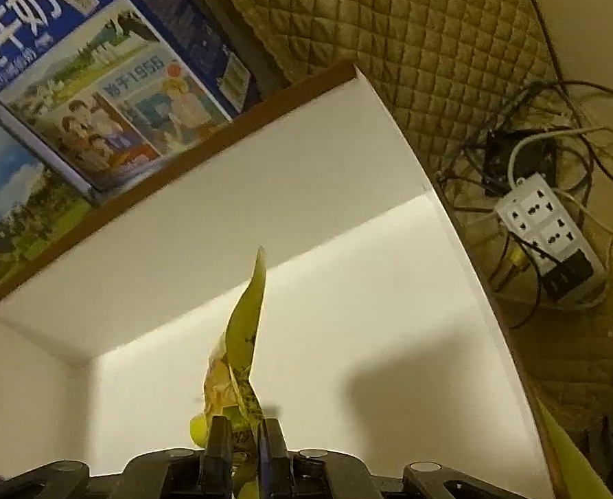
The spot at column 386, row 462 and the yellow snack pouch near column 237, row 368: which one is nearer to the camera? -> the yellow snack pouch near column 237, row 368
Could you estimate how far the spot at column 211, row 472 is from the camera? -> 0.089m
Is the spot at column 488, row 226 less than 0.3m from the camera? Answer yes or no. -> no
For the spot at column 308, row 434 and the spot at column 179, row 348, whose distance to the camera is larger? -> the spot at column 179, row 348
What's the range from the camera to the spot at column 19, row 313? -> 0.363m
How far does the spot at column 350, row 214 lie from the point of view of this shot? -> 0.350m
Distance, the spot at column 211, row 472 to the yellow snack pouch near column 237, row 368? -> 0.048m
